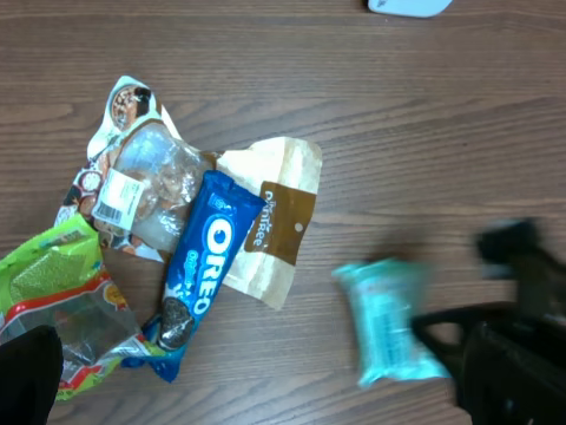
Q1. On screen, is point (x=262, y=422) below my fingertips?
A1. Yes.

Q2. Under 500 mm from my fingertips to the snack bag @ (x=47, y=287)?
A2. Yes.

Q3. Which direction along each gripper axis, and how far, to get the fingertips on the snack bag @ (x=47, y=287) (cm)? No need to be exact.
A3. 17 cm left, 12 cm down and 18 cm forward.

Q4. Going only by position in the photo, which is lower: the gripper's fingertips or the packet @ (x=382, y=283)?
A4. The gripper's fingertips.

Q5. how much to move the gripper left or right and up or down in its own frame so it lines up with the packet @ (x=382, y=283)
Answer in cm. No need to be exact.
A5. 13 cm right and 16 cm down.

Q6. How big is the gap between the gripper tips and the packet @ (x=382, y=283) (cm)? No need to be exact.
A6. Approx. 32 cm.

